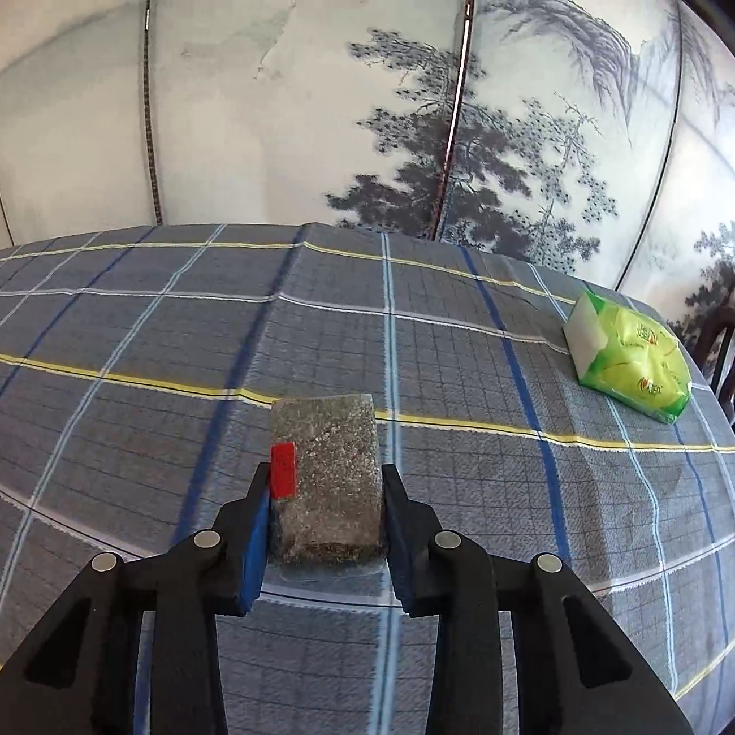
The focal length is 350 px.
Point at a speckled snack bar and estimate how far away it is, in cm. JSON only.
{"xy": [323, 481], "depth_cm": 10.3}
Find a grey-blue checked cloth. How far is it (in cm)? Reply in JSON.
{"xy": [465, 362], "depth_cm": 25.1}
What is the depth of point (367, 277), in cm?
32.6
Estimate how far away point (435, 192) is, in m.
0.47
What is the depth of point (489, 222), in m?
0.50
